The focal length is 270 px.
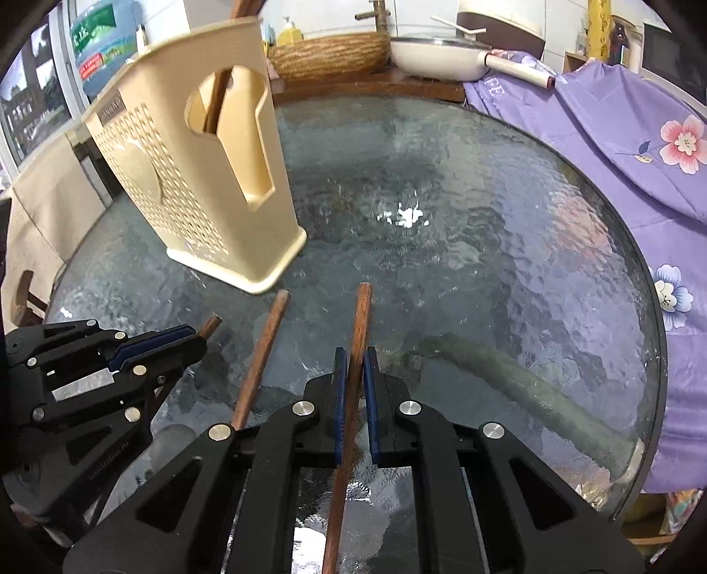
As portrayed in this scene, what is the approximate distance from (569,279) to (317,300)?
0.595ft

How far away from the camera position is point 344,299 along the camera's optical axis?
0.541 ft

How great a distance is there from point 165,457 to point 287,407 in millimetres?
112

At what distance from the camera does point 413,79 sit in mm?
559

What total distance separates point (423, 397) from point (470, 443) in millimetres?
58

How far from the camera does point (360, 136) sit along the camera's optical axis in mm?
316

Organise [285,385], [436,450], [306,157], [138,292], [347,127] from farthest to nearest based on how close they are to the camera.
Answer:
[347,127]
[306,157]
[138,292]
[285,385]
[436,450]

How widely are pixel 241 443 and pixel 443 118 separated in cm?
44.8

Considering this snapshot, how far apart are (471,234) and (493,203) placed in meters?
0.052

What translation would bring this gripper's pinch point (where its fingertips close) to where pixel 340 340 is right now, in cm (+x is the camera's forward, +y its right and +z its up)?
(1.9, -0.8, 0.6)

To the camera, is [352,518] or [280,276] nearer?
[352,518]

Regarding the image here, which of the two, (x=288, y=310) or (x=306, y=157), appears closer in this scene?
(x=288, y=310)

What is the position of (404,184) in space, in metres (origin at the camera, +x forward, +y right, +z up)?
(0.235, 0.047, 0.092)

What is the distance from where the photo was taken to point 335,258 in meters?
0.187

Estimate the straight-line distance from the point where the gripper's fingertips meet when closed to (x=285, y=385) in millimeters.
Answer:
41

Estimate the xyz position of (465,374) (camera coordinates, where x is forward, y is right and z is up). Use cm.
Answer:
(12.8, 5.8, -4.7)

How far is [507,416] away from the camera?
11.0cm

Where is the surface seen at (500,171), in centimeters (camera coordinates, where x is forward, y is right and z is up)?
(24.2, 15.8, 12.2)

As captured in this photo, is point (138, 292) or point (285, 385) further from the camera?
point (138, 292)

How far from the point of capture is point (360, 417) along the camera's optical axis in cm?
12.0

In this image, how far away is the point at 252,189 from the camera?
0.138 meters

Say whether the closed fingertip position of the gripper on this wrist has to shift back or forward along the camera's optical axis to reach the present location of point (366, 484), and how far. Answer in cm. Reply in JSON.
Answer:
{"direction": "back", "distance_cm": 2.9}

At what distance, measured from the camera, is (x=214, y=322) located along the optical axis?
15.8 centimetres

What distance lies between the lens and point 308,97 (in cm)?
60.1

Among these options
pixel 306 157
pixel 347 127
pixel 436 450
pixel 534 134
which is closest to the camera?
pixel 436 450

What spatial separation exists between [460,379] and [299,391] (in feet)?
0.275

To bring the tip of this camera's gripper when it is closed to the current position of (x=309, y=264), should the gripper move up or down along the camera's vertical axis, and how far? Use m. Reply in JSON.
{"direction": "up", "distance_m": 0.051}
